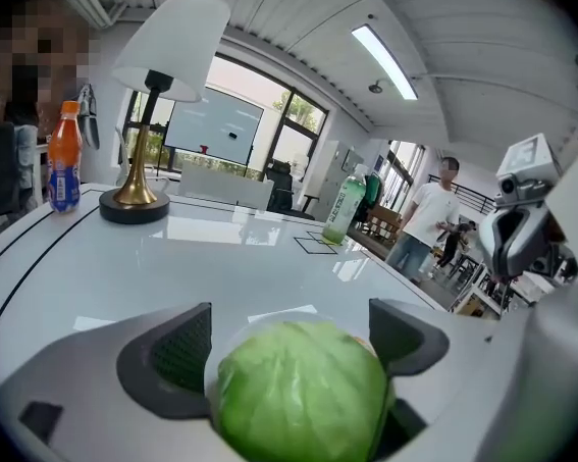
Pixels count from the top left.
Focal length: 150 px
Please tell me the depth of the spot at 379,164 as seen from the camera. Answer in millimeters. 4091 millimeters
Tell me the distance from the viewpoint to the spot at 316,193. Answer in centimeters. 301.9 centimeters
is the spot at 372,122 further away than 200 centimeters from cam yes
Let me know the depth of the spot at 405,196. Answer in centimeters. 638.9 centimeters
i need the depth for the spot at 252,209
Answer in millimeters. 444 millimeters
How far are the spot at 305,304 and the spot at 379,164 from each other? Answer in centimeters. 524.5 centimeters
